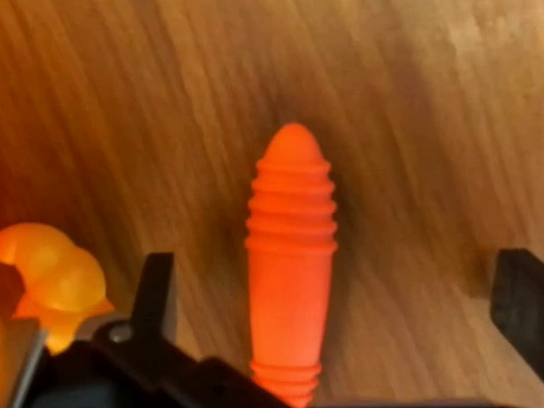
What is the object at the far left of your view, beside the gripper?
A shiny, rounded yellow-orange plastic item
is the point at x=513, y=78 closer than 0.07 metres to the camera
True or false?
false
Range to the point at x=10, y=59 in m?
0.165 metres
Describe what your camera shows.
An orange, ribbed, handle-like object lies on a brown wood-grain surface between black gripper fingers, with a shiny yellow-orange item at the left.
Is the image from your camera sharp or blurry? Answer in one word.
Blurry
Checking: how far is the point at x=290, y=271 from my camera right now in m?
0.154 metres
